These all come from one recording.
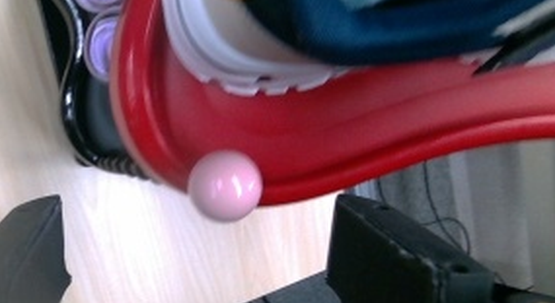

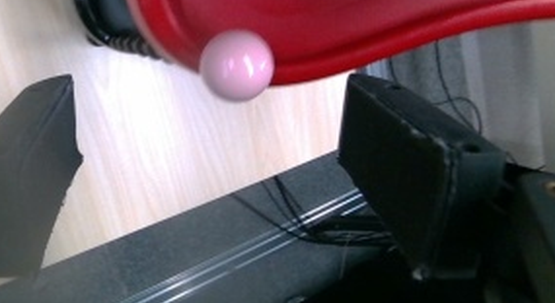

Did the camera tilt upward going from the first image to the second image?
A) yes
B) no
B

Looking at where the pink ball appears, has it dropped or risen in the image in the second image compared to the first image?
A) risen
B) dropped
A

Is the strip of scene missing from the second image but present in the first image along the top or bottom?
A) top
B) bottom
A

